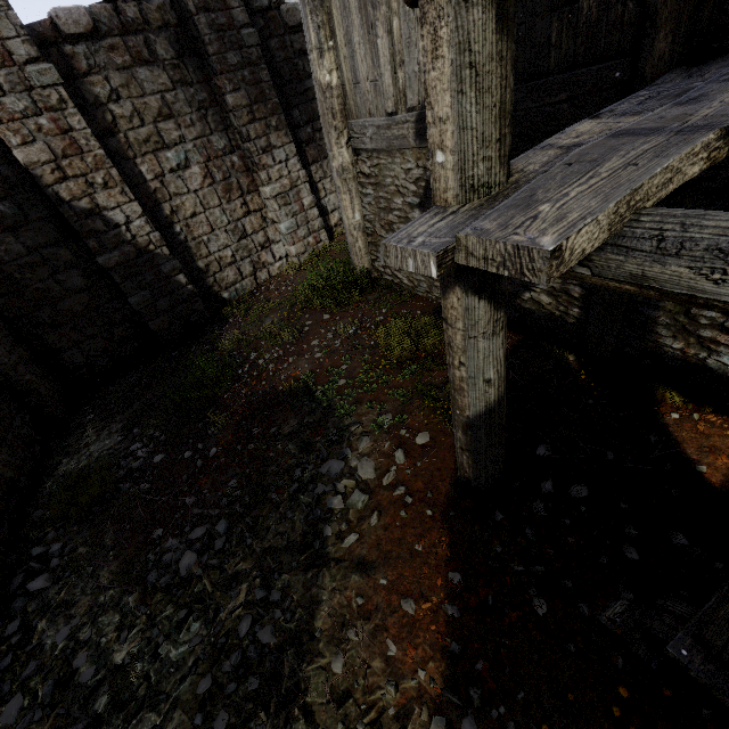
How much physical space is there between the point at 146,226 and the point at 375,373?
626 centimetres

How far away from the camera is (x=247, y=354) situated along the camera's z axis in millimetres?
7281

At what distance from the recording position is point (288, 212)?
33.0 feet

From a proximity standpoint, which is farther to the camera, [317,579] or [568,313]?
[568,313]

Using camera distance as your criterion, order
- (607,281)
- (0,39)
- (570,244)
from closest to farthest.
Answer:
(570,244)
(607,281)
(0,39)

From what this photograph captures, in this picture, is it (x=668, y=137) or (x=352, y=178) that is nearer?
(x=668, y=137)

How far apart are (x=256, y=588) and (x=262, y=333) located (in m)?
4.95

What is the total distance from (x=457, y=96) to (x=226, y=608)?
423 cm

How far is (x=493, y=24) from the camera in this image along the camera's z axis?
149 centimetres

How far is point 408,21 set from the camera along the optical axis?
4219 millimetres

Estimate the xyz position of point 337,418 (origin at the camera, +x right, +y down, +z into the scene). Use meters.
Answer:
(-0.36, 0.74, 4.96)

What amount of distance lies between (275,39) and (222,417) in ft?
30.9

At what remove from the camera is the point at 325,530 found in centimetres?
370

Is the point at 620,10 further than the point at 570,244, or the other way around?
the point at 620,10

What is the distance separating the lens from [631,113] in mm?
2129

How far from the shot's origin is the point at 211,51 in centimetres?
779

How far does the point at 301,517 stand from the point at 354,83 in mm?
6213

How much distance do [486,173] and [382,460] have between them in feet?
10.4

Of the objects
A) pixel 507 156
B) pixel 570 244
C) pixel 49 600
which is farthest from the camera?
pixel 49 600

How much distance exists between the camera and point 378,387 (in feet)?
17.0

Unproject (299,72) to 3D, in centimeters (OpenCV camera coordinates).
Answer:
(-172, -769, 959)

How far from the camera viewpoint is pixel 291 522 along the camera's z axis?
3906 millimetres

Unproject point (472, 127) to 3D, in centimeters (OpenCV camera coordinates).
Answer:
(50, -111, 170)
